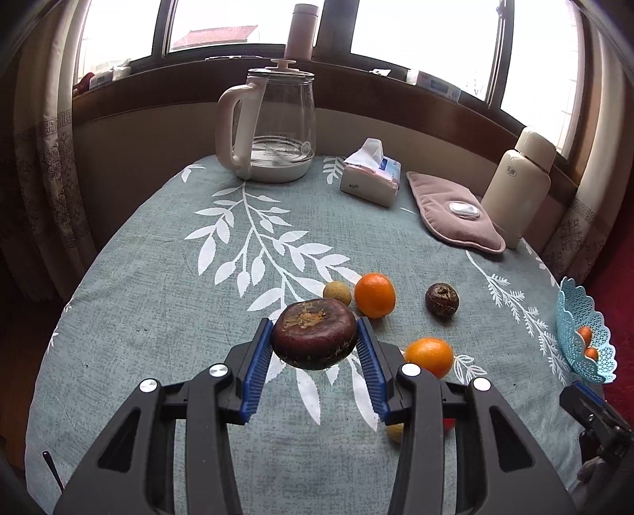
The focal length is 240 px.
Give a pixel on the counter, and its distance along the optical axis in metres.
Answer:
(158, 285), 0.194 metres

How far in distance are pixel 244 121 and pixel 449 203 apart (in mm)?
367

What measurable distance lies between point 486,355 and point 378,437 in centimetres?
15.1

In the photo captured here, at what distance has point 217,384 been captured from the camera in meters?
0.067

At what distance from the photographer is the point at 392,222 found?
339 mm

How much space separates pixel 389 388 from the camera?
68 millimetres

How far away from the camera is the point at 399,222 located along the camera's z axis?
0.344m

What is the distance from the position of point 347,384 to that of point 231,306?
0.115 metres

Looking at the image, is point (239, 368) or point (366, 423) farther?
point (366, 423)

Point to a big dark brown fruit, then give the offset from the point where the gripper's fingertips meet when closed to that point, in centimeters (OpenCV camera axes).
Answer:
(314, 335), offset (0.0, -0.4, -3.2)

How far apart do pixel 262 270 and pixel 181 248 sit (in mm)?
93

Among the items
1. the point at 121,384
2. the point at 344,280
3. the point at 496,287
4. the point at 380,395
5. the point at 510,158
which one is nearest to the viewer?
the point at 380,395

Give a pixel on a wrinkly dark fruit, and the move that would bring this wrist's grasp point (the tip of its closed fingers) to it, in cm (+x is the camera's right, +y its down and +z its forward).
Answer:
(442, 300), offset (13.0, 0.5, 9.2)

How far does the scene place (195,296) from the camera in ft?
0.649

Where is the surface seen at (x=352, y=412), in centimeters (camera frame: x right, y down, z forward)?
(2.8, 10.9, 15.1)

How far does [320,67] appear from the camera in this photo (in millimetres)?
416

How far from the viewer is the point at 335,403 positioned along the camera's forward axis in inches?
6.11

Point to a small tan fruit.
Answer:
(337, 294)

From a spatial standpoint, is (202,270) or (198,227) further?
(198,227)

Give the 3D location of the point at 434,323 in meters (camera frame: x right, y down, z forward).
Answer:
(0.123, 0.064, 0.224)

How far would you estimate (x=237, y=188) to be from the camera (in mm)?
345
